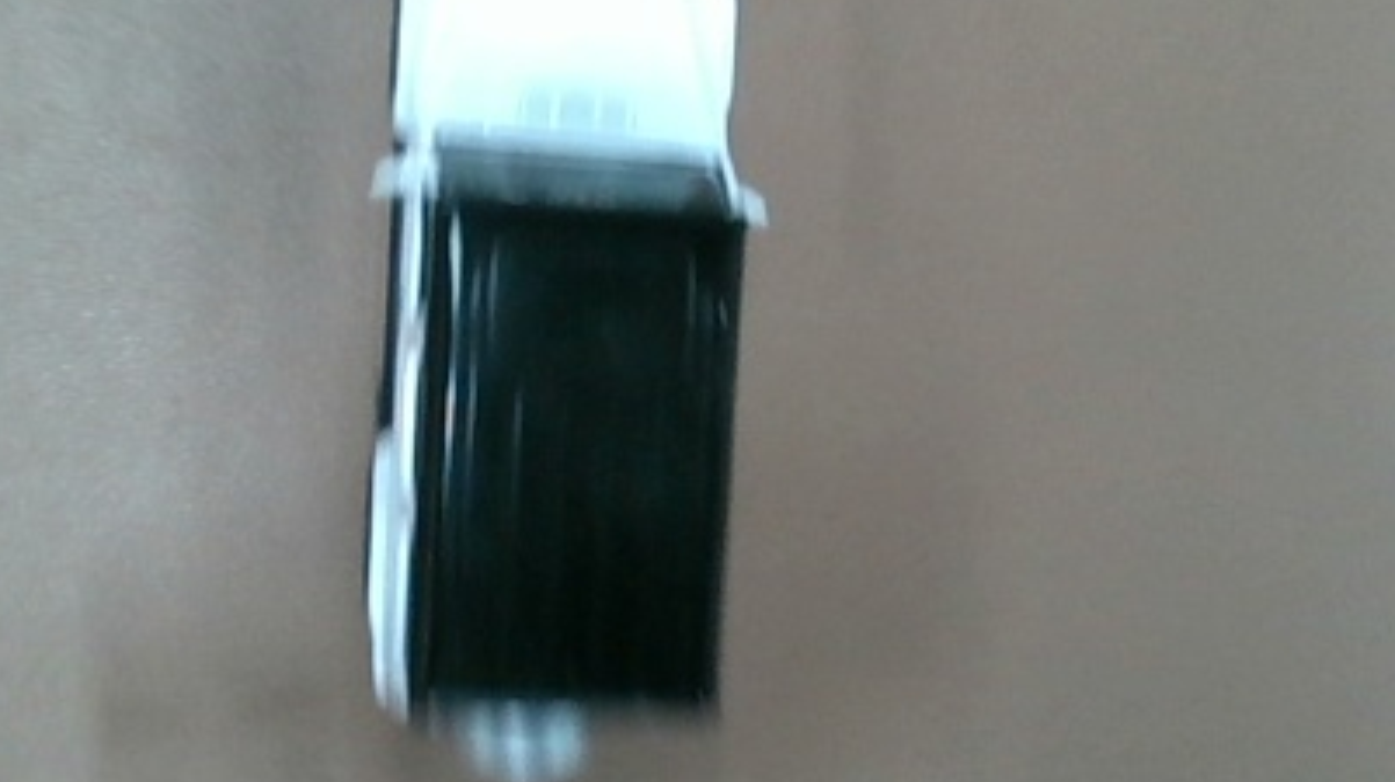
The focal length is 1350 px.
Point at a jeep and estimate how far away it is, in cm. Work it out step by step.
Location: (561, 342)
Opposite edges: (388, 325), (739, 332)
Size in the image = √((739 − 388)² + (332 − 325)²) = 351 px
True size ≈ 3.8 cm
Distance from the camera = focal length × true size ÷ size in the image = 1350 × 3.8 ÷ 351 = 14.6 cm
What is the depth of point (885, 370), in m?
0.230
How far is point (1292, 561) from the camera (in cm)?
24.7
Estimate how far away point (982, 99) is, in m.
0.231
